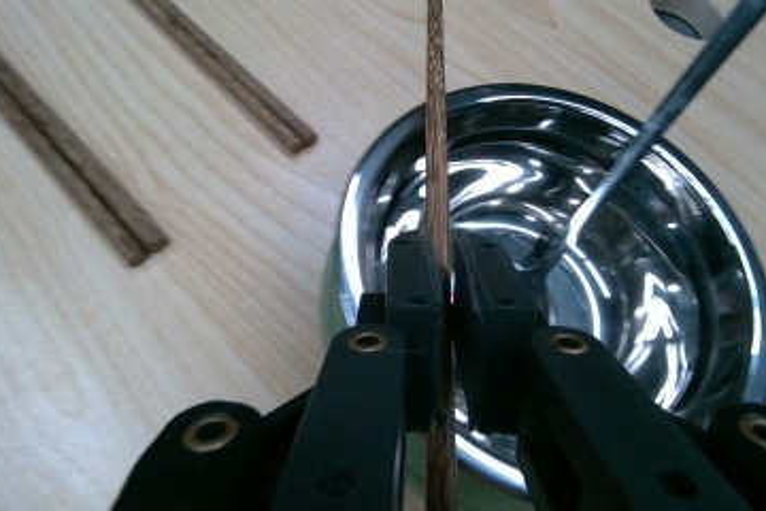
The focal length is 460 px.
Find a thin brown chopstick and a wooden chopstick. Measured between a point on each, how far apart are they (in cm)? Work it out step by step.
Thin brown chopstick: pixel (439, 435), depth ≈ 8.5 cm
Wooden chopstick: pixel (137, 237), depth ≈ 17.2 cm
Difference in the image plane ≈ 11.3 cm
Depth difference = 17.2 − 8.5 = 8.7 cm
Distance = √(difference in the image plane² + depth difference²) = √(11.3² + 8.7²) = 14.3 cm
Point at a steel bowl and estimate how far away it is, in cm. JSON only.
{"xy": [656, 282], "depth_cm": 16.8}
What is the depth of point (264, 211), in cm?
18.7
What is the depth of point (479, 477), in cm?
10.0
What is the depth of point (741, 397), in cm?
13.1
